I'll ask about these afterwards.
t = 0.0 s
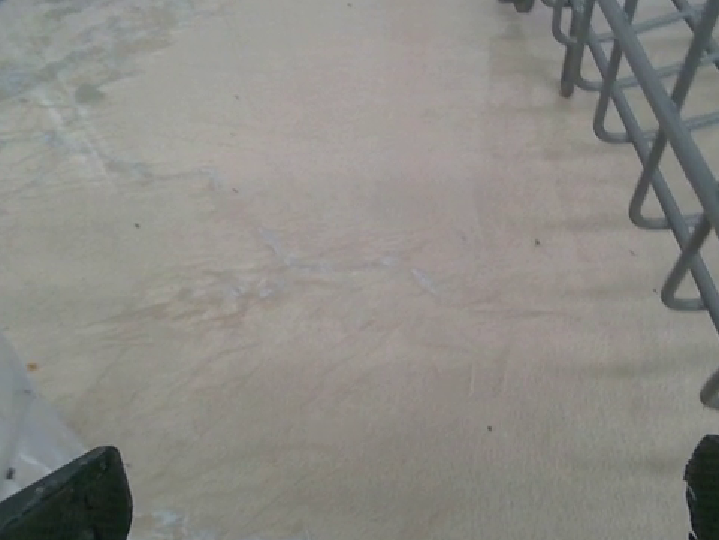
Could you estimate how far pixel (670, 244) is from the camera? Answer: It's roughly 20.7 cm from the lens.
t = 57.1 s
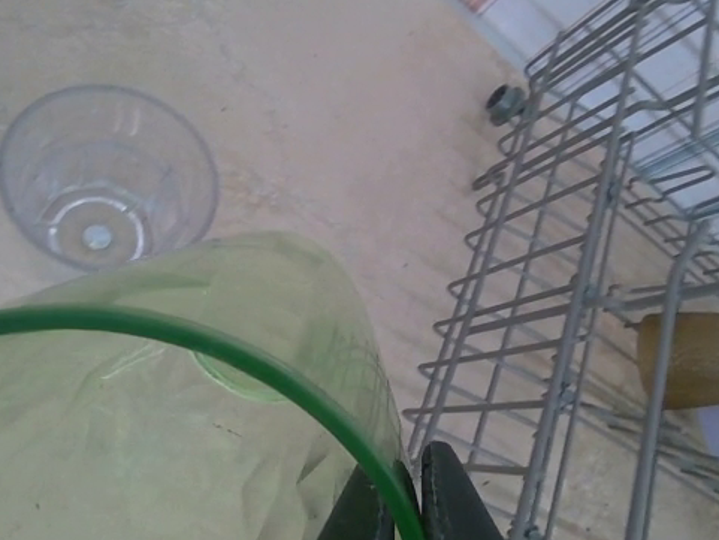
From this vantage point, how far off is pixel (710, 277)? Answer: Depth: 58.6 cm.
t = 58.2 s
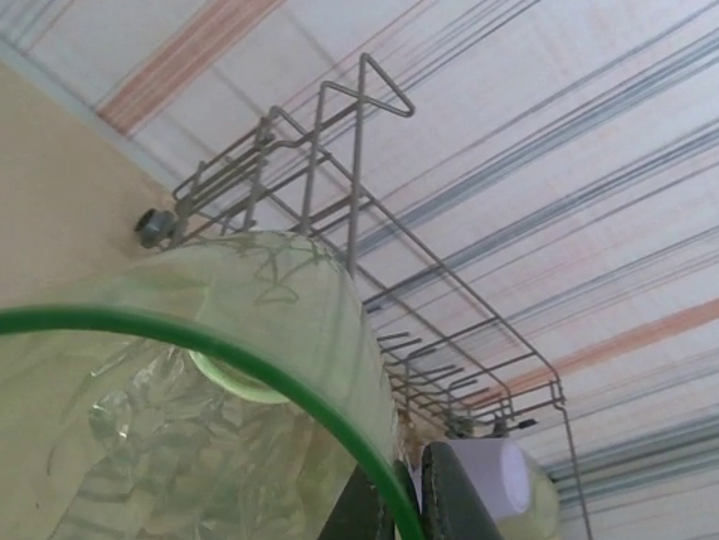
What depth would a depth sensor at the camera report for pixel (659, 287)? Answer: The camera is 68.6 cm from pixel (659, 287).
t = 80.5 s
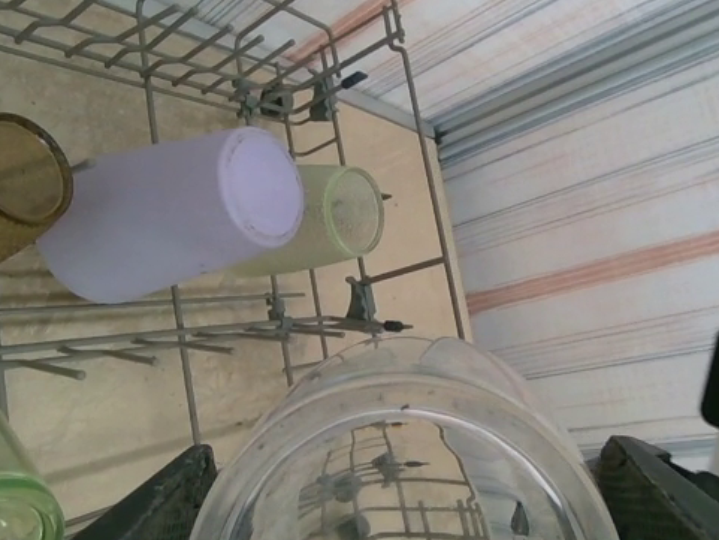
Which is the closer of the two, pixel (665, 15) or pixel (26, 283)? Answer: It looks like pixel (26, 283) is nearer.
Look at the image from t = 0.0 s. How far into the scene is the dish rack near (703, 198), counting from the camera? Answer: 11.7 cm.
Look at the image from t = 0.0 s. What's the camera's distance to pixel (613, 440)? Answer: I'd say 16.7 cm.
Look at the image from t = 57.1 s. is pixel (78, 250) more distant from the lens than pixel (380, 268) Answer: no
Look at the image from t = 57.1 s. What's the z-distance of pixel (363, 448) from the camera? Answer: Maybe 7.5 cm.
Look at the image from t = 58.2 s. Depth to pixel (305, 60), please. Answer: 50.6 cm, roughly.
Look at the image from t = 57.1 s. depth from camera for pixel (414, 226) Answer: 42.5 cm from the camera.
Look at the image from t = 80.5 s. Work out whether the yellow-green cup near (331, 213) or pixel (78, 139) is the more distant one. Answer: I'd go with pixel (78, 139).
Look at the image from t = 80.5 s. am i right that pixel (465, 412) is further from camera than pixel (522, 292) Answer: no
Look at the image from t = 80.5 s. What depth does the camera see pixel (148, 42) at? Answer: Pixel (148, 42) sits about 47.6 cm away.
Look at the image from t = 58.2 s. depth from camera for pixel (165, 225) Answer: Depth: 48.0 cm.
